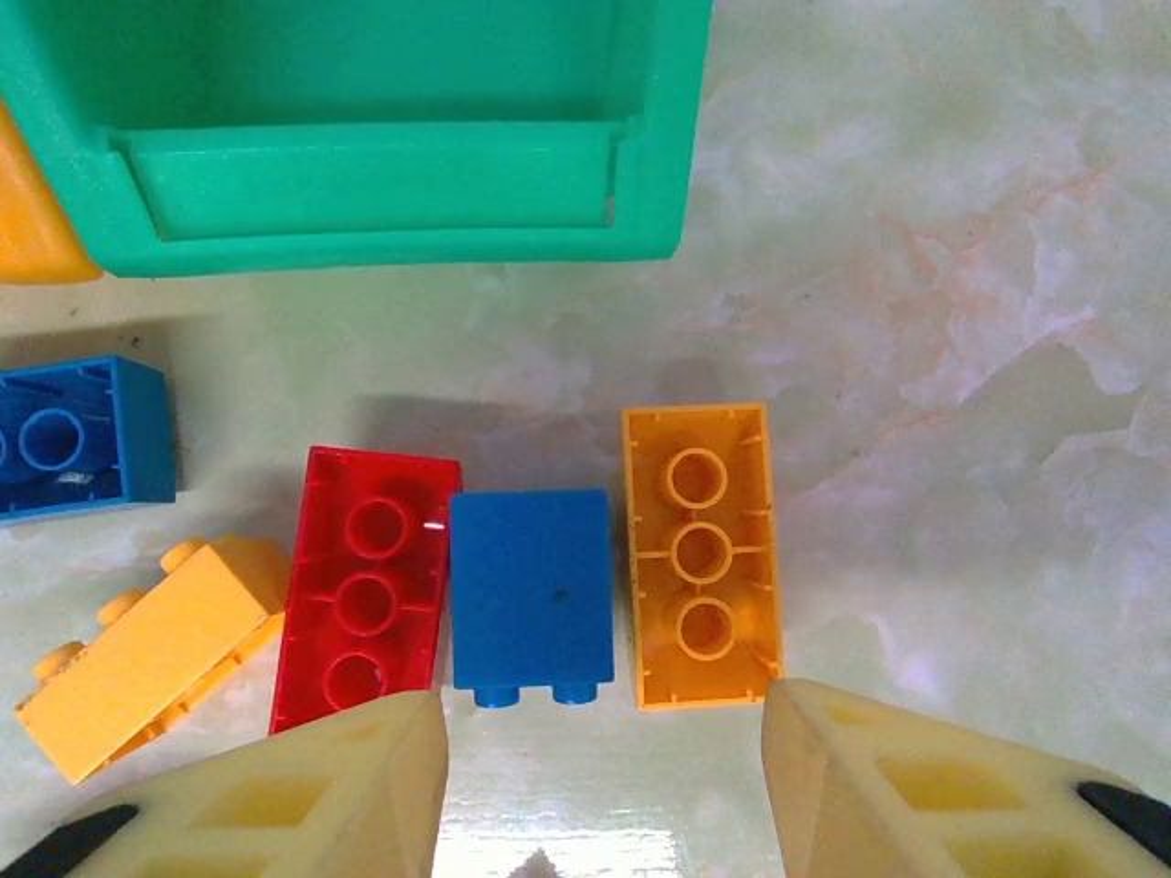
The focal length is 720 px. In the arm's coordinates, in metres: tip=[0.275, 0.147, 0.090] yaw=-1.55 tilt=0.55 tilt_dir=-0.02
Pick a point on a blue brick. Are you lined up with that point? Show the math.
Blue brick: pixel (531, 553)
Going straight down, the gripper lands at: (596, 653)
Error right in the picture ~ -0.013 m
Error up in the picture ~ 0.020 m
Picture right, in the arm's axes = (cos(yaw), sin(yaw)) = (cos(-1.55), sin(-1.55)) = (0.021, -1.000)
Picture up, in the arm's axes = (-sin(yaw), cos(yaw)) = (1.000, 0.021)
Move = error right * picture right + error up * picture up = -0.013 * (0.021, -1.000) + 0.020 * (1.000, 0.021) = (0.020, 0.013) m
New position = tip + move = (0.275, 0.147) + (0.020, 0.013) = (0.295, 0.160) m
Distance to move = sqrt(0.020**2 + 0.013**2) = 0.024 m
Lined up (within 0.02 m)? 0.024 >= 0.02, so no
